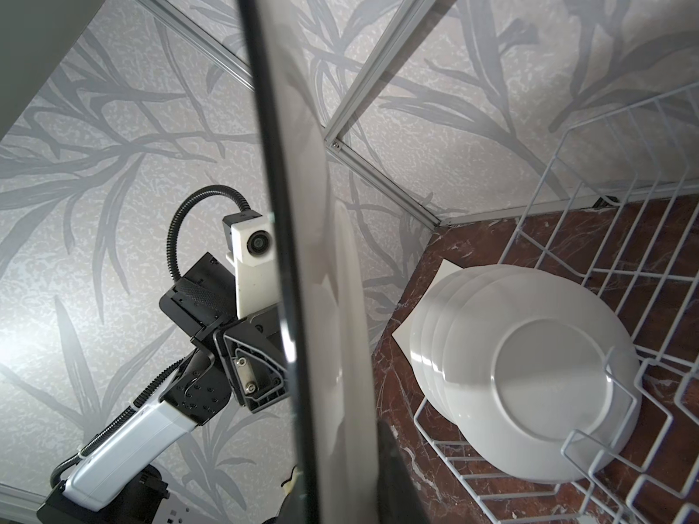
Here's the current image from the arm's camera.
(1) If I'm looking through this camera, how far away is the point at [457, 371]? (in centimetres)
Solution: 29.8 centimetres
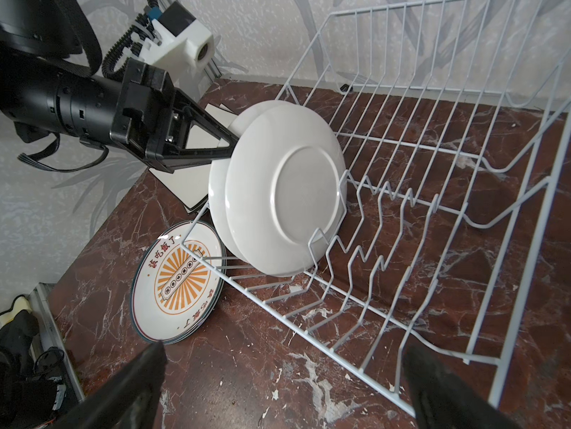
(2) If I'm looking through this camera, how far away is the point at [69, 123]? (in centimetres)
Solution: 20.7 centimetres
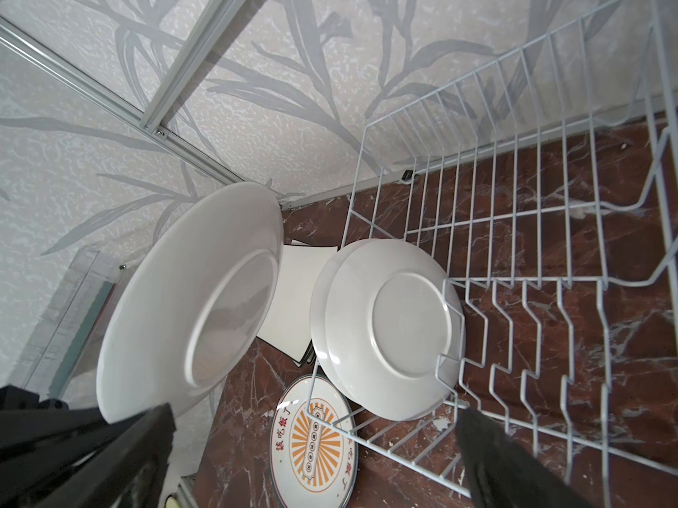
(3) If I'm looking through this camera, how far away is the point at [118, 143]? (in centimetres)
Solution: 61.1 centimetres
